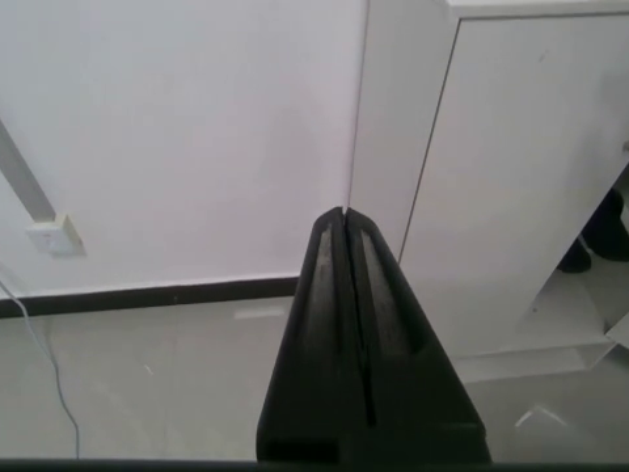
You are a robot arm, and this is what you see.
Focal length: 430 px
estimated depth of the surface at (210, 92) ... 56.3 centimetres.
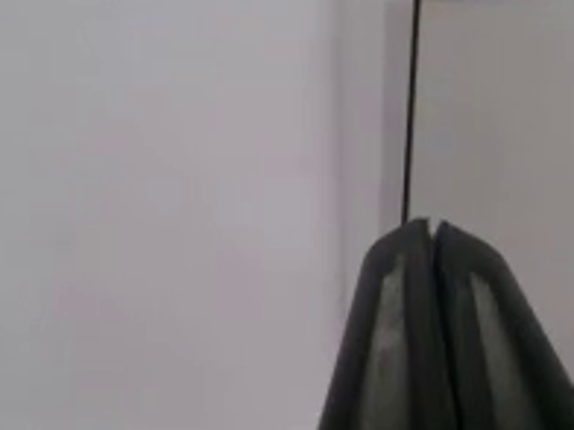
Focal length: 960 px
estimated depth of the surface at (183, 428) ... 81.1 centimetres.
